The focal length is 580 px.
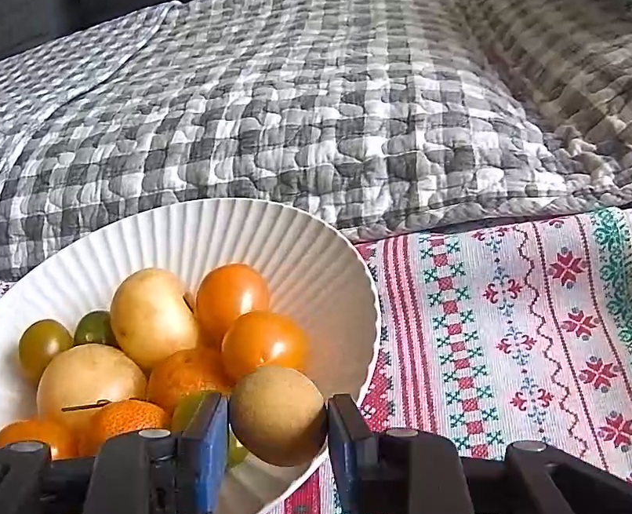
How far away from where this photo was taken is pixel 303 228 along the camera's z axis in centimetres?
27.6

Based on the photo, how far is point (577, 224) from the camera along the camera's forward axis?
0.245 meters

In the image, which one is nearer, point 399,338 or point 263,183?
point 399,338

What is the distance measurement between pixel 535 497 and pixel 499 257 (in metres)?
0.188

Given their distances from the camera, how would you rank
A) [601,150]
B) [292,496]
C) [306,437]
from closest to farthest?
[306,437]
[292,496]
[601,150]

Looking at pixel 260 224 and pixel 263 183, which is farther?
pixel 263 183

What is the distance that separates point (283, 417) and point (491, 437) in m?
0.107

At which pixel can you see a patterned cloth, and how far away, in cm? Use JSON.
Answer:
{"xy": [517, 304], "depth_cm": 25.2}

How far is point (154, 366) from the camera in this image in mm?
236

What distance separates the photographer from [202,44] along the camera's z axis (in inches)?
21.86

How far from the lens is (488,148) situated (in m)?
0.294

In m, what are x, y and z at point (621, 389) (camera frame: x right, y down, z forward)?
(0.123, 0.052, 0.207)

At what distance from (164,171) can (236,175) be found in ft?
0.158

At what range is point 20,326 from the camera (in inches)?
10.90

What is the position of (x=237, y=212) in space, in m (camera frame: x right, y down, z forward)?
(-0.040, -0.023, 0.300)

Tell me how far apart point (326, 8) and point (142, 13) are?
0.283 metres

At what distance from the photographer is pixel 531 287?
0.251 meters

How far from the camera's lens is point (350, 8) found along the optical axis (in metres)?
0.545
